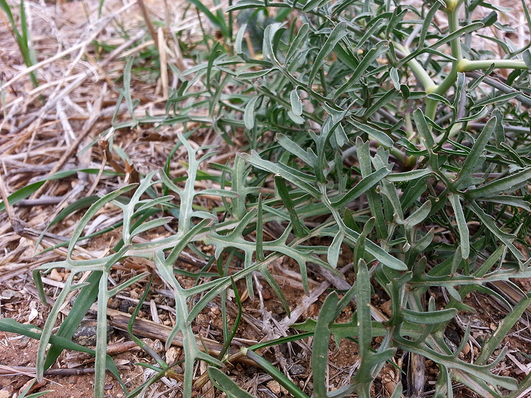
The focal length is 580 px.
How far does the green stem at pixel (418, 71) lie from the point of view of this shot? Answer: 26.4 cm
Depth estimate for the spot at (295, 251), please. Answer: 23.1 cm
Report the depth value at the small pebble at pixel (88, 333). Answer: 24.7 cm
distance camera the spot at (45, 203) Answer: 31.3 cm
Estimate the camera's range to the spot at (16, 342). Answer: 24.8 cm
